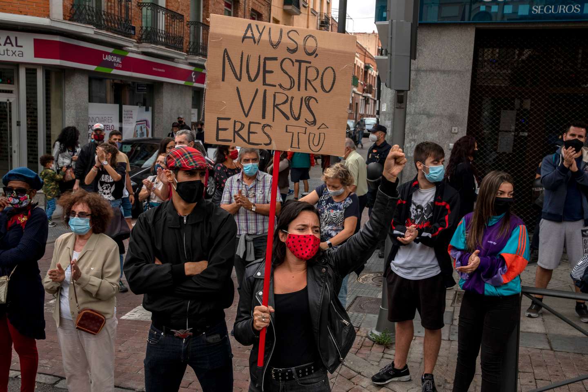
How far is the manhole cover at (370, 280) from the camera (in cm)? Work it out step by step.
Edges: (357, 279), (382, 280)
Physical size ≈ 35.7 cm
Size in pixels = √((382 - 357)² + (280 - 279)²) = 25 px
Focal length ≈ 570 px
Distance = focal length · physical size / size in pixels = 570 · 35.7 / 25 = 814.0 cm
